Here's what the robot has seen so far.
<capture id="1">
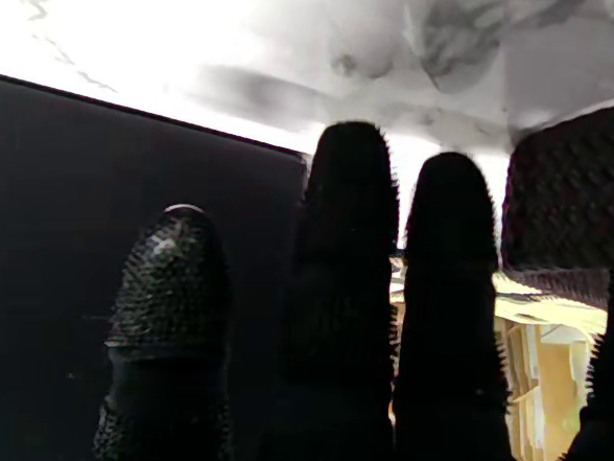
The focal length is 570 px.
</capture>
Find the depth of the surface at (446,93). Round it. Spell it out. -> eleven centimetres
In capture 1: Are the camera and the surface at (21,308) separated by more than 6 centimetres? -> yes
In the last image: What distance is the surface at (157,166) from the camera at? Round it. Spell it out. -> fourteen centimetres
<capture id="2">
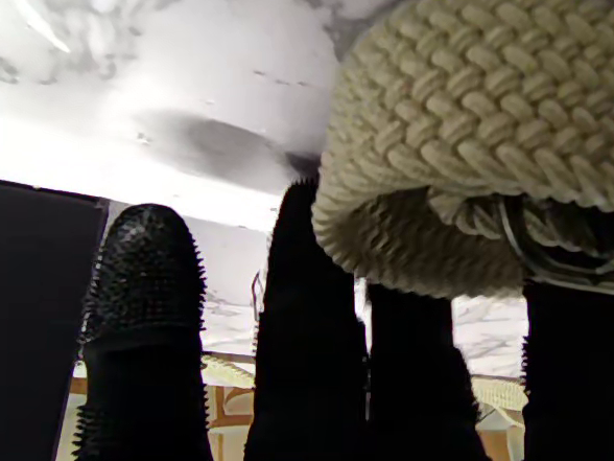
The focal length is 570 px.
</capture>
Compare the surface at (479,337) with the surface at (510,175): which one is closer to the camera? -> the surface at (510,175)
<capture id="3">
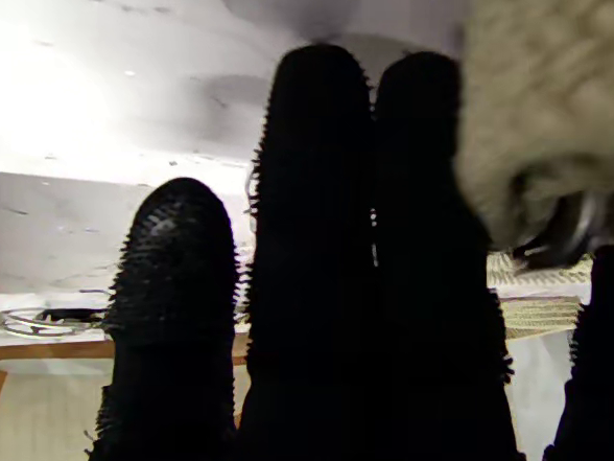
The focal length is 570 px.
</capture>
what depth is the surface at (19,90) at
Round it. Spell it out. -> eleven centimetres
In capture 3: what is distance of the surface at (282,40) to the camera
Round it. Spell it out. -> ten centimetres
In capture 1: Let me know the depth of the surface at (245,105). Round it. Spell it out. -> thirteen centimetres
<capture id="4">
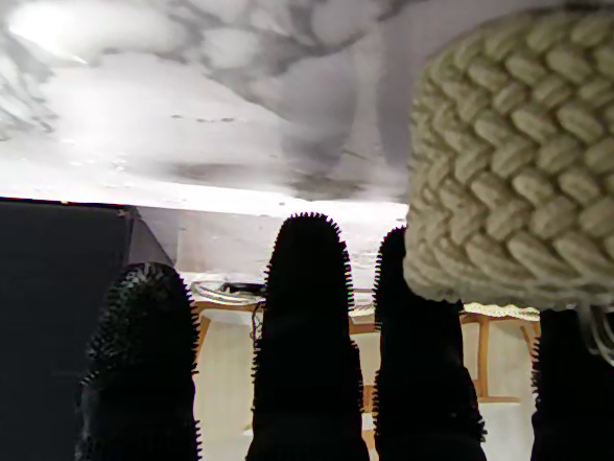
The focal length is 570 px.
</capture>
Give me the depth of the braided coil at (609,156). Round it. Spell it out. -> five centimetres
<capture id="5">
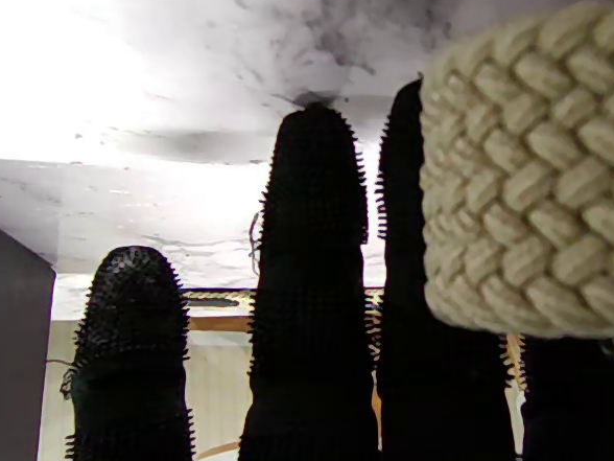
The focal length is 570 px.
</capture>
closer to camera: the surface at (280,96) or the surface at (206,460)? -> the surface at (280,96)
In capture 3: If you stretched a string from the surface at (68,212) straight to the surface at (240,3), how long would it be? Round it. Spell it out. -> eleven centimetres
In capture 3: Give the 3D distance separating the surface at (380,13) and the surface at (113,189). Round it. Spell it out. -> ten centimetres
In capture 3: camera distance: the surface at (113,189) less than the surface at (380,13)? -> no
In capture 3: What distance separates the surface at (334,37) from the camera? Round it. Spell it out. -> ten centimetres
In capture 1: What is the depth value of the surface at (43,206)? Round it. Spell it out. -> thirteen centimetres
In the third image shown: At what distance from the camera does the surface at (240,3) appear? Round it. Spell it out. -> nine centimetres
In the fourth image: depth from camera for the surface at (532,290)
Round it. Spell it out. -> six centimetres
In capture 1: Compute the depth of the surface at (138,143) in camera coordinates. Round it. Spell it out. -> fourteen centimetres
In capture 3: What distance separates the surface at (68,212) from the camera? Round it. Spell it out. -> eighteen centimetres
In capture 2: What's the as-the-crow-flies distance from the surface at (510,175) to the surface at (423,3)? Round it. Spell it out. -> three centimetres
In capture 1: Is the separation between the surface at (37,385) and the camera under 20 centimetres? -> yes
